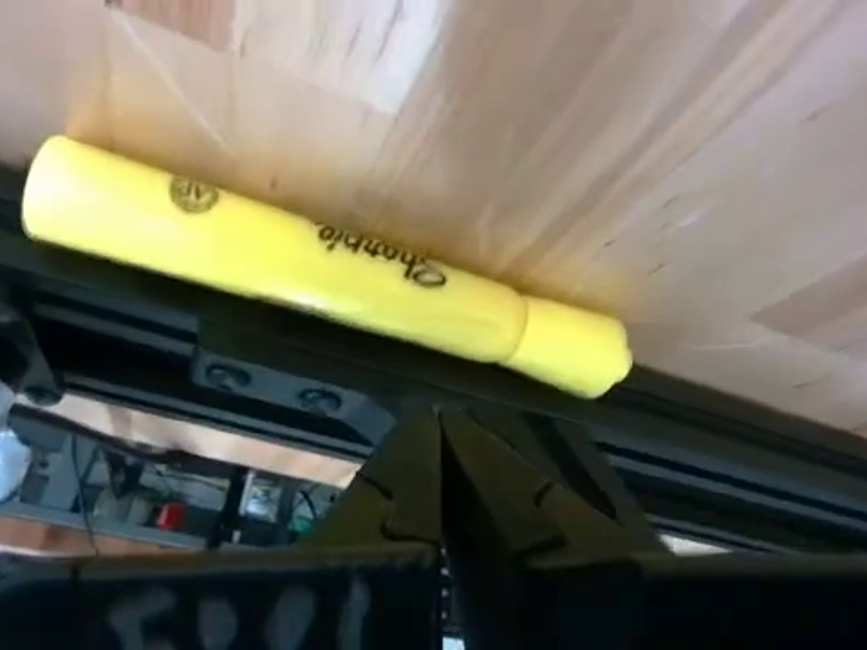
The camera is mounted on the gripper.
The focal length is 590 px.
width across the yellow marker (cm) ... 1.6
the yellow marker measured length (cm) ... 11.6
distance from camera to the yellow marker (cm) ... 9.7
